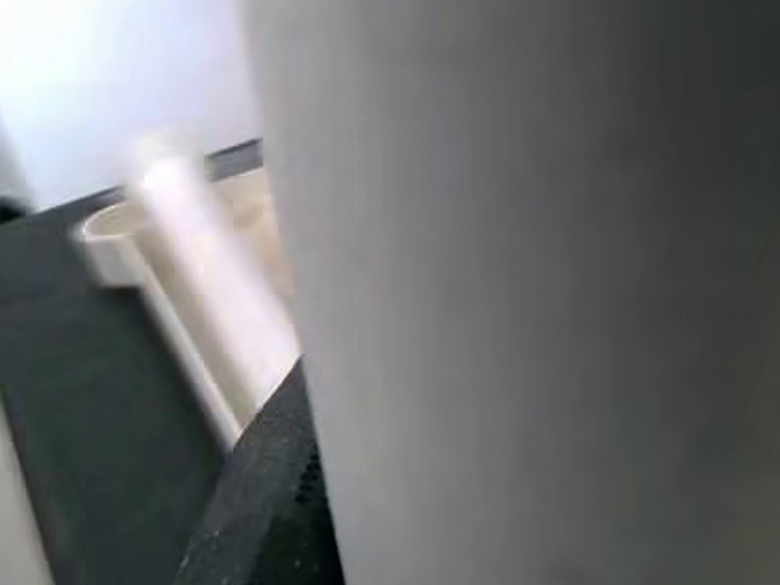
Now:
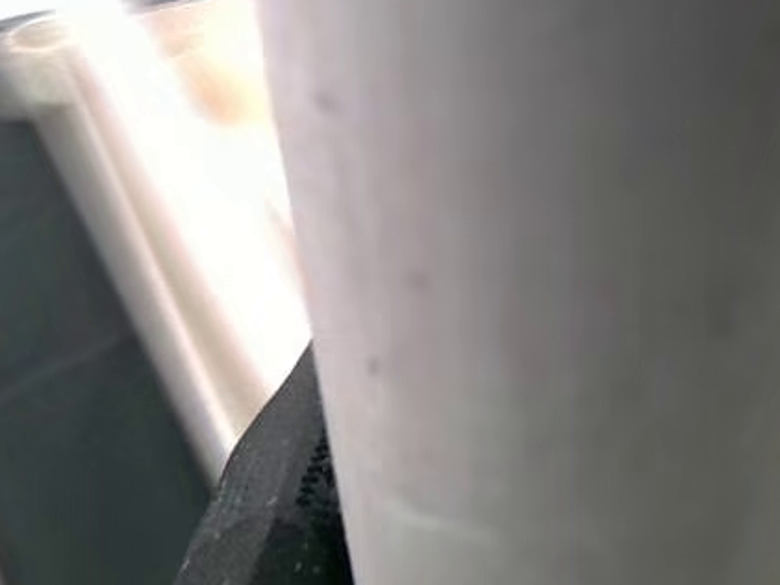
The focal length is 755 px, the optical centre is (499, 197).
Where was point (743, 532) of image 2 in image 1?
out of view
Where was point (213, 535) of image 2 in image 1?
on the gripper
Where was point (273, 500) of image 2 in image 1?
on the gripper
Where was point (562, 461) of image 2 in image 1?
out of view
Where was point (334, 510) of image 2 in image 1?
on the gripper
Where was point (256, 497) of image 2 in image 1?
on the gripper
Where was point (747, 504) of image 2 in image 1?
out of view
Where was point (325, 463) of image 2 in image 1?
on the gripper
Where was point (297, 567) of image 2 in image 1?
on the gripper
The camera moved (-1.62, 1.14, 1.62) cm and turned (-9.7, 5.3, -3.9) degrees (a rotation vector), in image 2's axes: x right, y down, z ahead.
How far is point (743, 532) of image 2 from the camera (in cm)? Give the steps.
In image 1: out of view, so can't triangulate
Estimated depth ≈ 7.0 cm
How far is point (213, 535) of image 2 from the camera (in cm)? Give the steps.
In image 1: it moves with the camera, so can't triangulate
Estimated depth ≈ 7.0 cm
